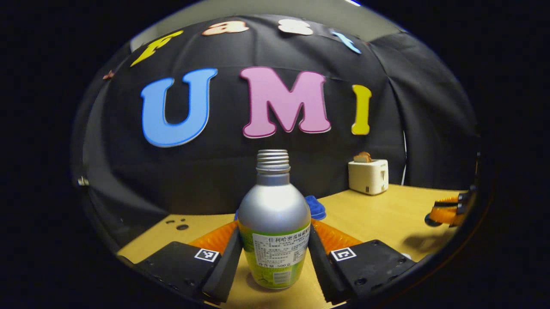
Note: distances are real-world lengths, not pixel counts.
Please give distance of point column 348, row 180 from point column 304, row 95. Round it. The distance is about 45 cm.
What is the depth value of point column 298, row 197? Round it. Roughly 10 cm from the viewpoint.
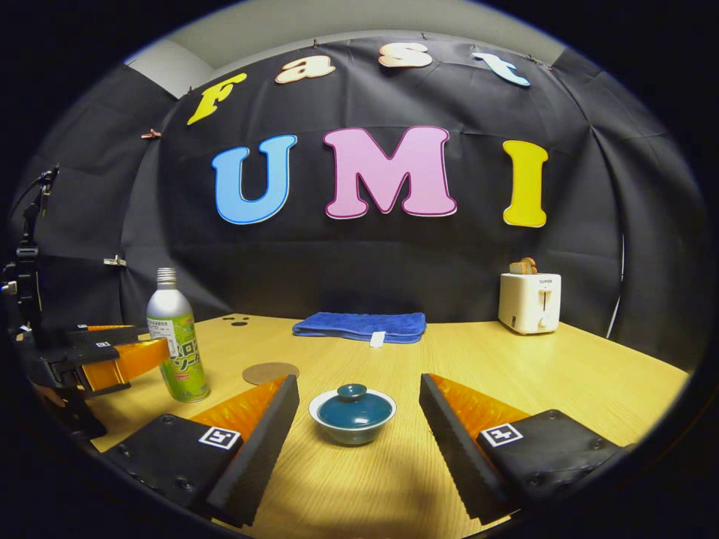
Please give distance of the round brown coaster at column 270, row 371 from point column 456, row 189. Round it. The distance is about 68 cm.
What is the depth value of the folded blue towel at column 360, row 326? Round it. Roughly 64 cm from the viewpoint.
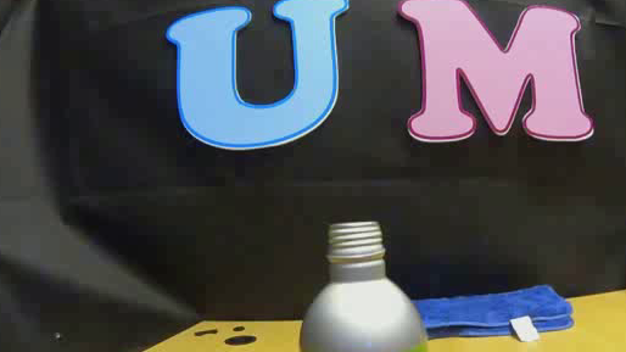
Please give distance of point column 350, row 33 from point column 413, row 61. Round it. The distance is about 12 cm.
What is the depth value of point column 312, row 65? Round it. Roughly 65 cm from the viewpoint.
